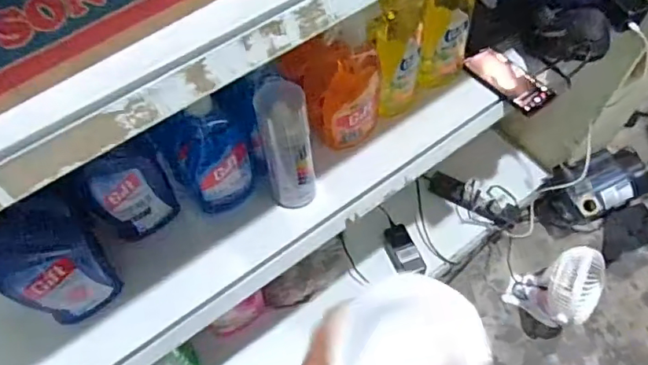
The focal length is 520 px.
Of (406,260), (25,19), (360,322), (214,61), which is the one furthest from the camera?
(406,260)

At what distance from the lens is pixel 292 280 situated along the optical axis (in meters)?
1.20

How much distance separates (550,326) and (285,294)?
2.108 feet

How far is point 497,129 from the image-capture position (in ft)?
4.59

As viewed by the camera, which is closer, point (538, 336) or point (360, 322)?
point (360, 322)

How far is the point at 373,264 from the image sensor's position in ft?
4.10

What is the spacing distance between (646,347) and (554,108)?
61.6 cm

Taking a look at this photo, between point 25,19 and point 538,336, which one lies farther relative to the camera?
point 538,336

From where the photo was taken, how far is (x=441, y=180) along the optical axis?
132.0 cm

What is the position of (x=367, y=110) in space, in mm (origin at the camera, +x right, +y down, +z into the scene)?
(64, -106, 772)

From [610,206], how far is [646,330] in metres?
0.31

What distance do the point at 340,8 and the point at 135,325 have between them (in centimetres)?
52.8

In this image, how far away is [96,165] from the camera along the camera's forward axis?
613 mm

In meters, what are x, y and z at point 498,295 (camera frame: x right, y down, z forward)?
(0.441, 0.286, 1.325)

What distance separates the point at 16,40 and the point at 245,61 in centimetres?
15.6

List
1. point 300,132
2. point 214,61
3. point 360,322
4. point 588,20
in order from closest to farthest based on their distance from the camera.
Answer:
point 360,322, point 214,61, point 300,132, point 588,20

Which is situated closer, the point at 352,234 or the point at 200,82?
the point at 200,82

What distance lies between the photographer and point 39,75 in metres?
0.36

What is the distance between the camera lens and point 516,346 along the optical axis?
124.9cm

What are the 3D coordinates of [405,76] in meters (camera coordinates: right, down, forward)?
(0.123, -0.160, 0.791)

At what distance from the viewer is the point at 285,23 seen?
422 millimetres

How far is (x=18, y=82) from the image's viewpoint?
354mm

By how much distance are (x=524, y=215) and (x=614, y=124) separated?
44.2 centimetres
